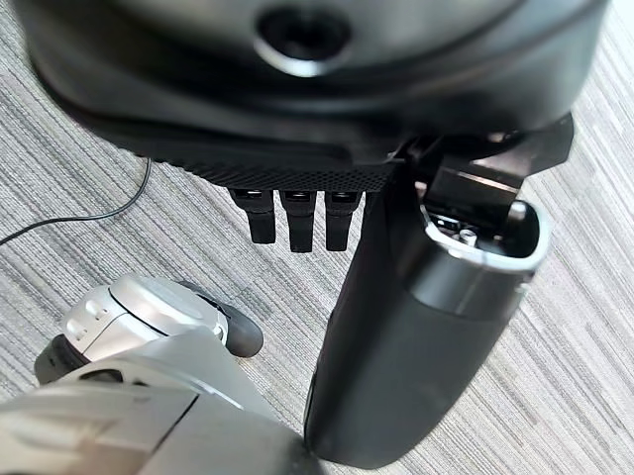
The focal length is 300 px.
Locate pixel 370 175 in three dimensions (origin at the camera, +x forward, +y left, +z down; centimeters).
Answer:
(7.9, -1.0, -1.9)

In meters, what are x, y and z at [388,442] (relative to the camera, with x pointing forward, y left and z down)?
(0.070, -0.013, 0.045)

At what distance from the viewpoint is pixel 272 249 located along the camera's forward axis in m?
0.58

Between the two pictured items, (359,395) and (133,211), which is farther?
(133,211)

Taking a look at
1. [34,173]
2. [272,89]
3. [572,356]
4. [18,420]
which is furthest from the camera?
[572,356]

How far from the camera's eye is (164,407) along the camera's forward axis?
10.0 centimetres

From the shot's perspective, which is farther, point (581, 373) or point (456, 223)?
point (581, 373)

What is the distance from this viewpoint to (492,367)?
2.452ft

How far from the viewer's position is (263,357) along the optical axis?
574 mm

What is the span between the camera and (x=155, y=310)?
28.3 cm

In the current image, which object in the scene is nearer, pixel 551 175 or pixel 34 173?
pixel 34 173

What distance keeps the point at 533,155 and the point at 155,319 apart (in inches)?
12.22

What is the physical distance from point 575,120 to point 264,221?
45.30 inches

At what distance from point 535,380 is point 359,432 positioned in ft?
3.11

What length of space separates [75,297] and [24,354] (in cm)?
11.6

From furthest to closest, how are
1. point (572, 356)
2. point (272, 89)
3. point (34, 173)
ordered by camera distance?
point (572, 356) > point (34, 173) > point (272, 89)

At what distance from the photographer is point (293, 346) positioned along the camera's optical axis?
59.0 cm

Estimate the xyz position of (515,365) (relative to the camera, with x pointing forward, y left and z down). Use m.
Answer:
(0.772, -0.471, 0.298)

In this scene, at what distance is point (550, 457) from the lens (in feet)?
2.62

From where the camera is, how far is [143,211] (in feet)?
1.71

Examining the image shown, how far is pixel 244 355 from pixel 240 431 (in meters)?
0.48

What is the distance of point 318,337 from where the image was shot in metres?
0.61
